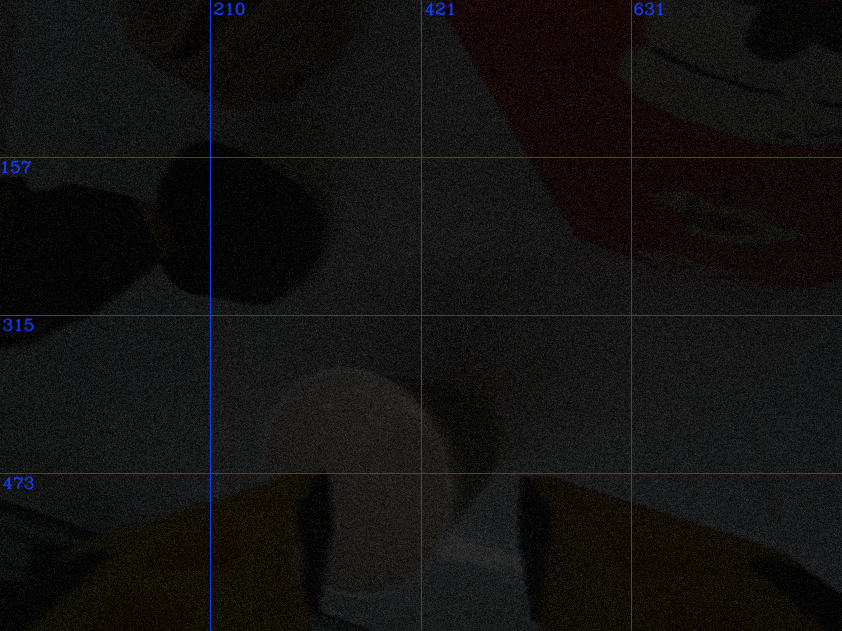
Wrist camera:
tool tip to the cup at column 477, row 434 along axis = 121 millimetres
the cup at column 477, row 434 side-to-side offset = 25 millimetres to the right
